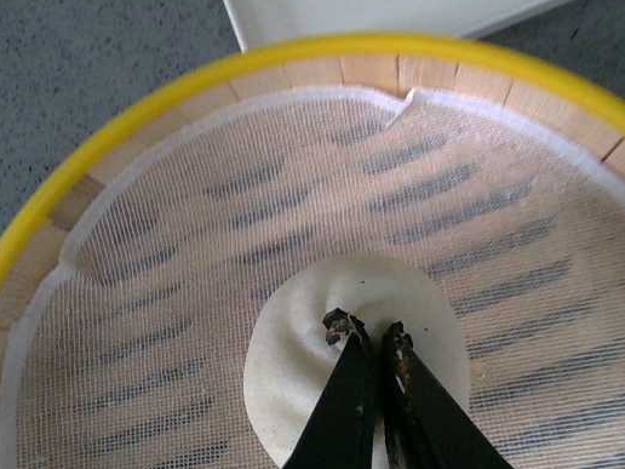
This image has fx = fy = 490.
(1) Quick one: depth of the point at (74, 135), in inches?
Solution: 9.2 inches
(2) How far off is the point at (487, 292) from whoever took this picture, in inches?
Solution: 5.9 inches
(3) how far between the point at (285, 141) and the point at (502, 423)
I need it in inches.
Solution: 4.5 inches
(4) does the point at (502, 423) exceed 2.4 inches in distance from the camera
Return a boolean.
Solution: true
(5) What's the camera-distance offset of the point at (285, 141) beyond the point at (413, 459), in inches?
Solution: 4.0 inches
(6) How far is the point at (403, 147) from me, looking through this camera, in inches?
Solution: 6.5 inches
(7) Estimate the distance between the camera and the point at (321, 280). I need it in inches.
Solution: 4.1 inches
